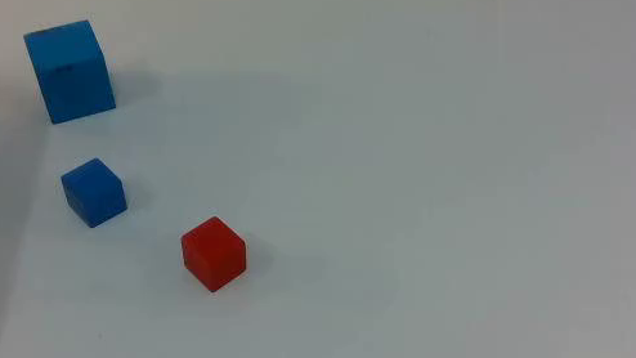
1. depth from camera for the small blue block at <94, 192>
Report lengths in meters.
approx. 0.511 m
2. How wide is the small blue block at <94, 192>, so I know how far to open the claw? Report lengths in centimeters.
approx. 4.0 cm
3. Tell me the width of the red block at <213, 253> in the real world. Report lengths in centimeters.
approx. 4.3 cm
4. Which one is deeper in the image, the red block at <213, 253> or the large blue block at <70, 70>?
the large blue block
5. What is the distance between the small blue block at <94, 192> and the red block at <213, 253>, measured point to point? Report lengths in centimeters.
approx. 9.6 cm
